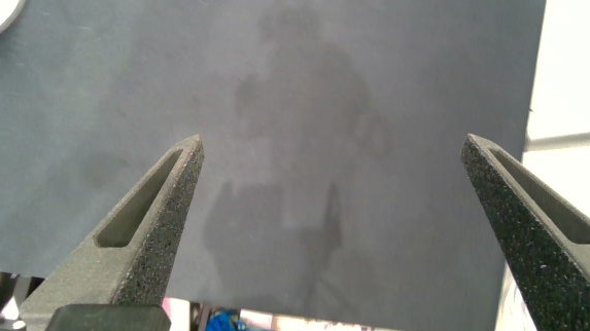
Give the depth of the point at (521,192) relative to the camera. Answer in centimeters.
The depth is 9.1 centimetres.

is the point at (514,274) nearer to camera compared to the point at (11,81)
Yes.

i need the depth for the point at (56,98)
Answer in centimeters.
About 30.6 centimetres from the camera.

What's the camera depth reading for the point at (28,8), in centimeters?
Depth: 30.5 centimetres.

